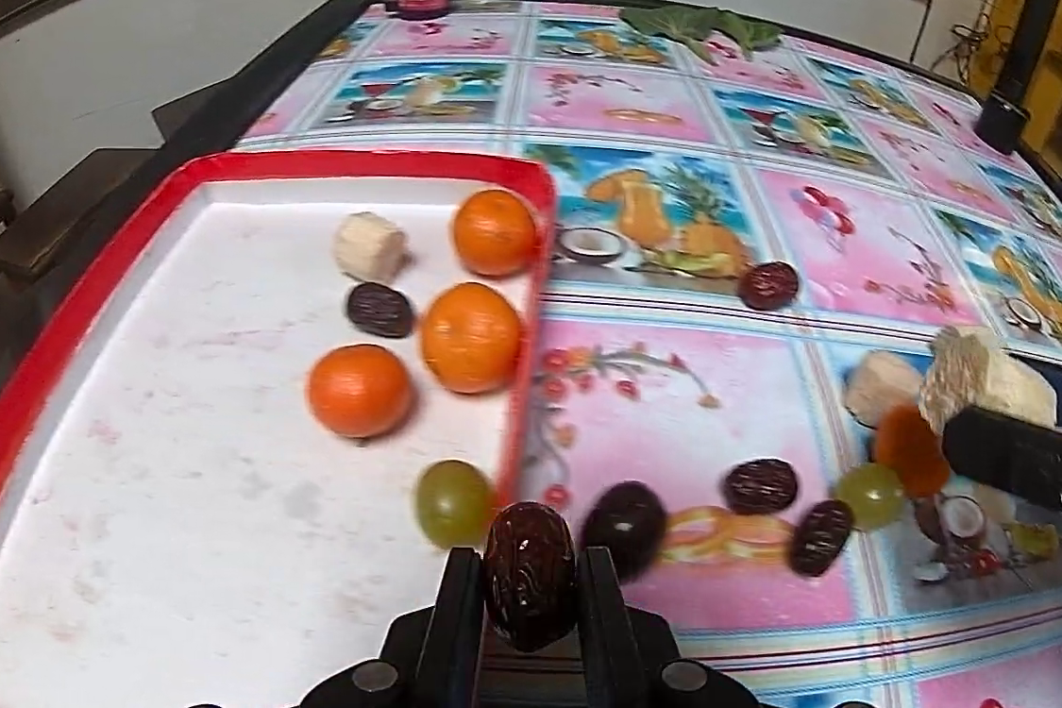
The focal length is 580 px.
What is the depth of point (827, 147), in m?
0.355
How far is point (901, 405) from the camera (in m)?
0.187
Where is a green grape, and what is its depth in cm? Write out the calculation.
Location: (453, 497)
Edges: (415, 504), (491, 504)
Apparent size = 491 − 415 = 76 px
Real size ≈ 2.1 cm
Distance = focal length × real size ÷ apparent size = 580 × 2.1 ÷ 76 = 16.0 cm
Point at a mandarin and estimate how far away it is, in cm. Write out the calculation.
Location: (469, 330)
Edges: (470, 282), (470, 393)
Apparent size = 393 − 282 = 111 px
Real size ≈ 3.7 cm
Distance = focal length × real size ÷ apparent size = 580 × 3.7 ÷ 111 = 19.3 cm
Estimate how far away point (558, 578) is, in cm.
11.4
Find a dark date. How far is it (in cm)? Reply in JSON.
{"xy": [763, 483], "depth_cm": 17.6}
